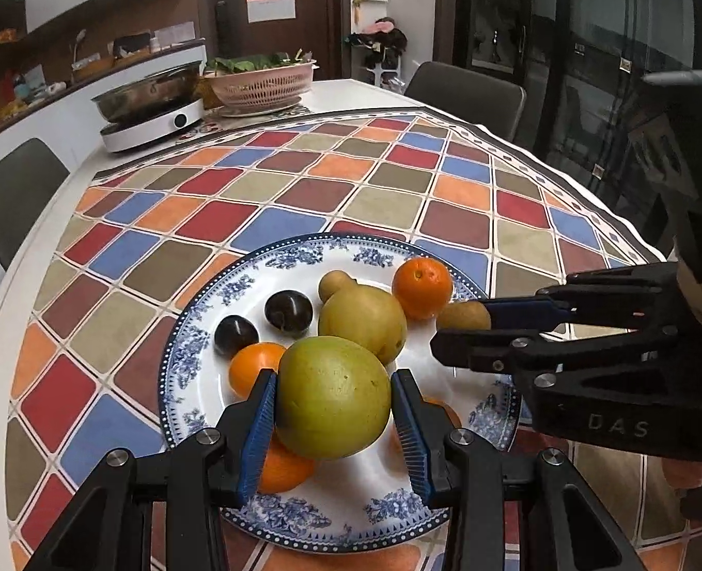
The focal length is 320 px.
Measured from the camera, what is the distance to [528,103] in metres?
1.17

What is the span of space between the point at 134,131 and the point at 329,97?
47.6 cm

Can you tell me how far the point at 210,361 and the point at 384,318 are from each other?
10.6cm

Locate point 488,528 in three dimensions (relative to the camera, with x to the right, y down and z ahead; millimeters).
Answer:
(27, 46, 43)

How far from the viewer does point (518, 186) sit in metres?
0.37

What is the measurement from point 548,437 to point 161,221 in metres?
0.39

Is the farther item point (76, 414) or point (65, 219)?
point (65, 219)

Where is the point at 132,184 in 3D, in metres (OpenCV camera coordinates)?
(-0.328, -0.157, 0.381)

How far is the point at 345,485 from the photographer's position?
0.13m

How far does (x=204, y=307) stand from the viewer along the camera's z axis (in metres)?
0.20

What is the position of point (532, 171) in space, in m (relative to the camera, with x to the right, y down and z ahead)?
(0.286, -0.180, 0.418)

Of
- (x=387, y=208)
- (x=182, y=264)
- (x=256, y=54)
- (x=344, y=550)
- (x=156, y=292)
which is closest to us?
(x=344, y=550)

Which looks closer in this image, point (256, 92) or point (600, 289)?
point (600, 289)

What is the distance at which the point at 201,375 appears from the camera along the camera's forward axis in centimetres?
16.6

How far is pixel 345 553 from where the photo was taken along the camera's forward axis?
0.329ft

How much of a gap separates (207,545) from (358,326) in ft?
0.40

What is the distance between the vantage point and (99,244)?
275mm

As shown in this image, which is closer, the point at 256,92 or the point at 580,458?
the point at 580,458

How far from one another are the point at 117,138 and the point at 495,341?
695 millimetres

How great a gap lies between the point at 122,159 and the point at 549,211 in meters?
0.73

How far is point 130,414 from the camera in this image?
0.495ft

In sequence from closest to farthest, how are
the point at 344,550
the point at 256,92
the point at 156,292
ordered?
the point at 344,550
the point at 156,292
the point at 256,92

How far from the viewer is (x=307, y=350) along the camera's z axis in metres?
0.10
